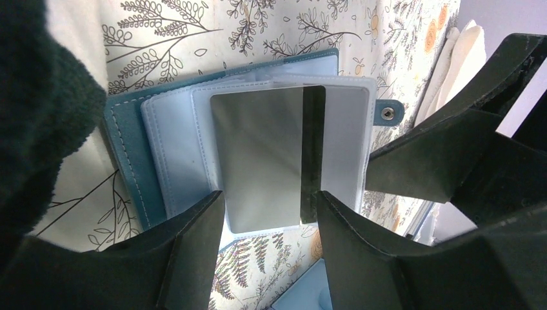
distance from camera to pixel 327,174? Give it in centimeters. ~15.3 cm
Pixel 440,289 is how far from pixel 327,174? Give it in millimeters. ~108 mm
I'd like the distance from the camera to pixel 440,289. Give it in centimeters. ~4.6 cm
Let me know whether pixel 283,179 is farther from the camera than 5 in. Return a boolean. true
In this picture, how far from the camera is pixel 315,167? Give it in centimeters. ~15.2 cm
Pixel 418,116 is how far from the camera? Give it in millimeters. ~376 mm
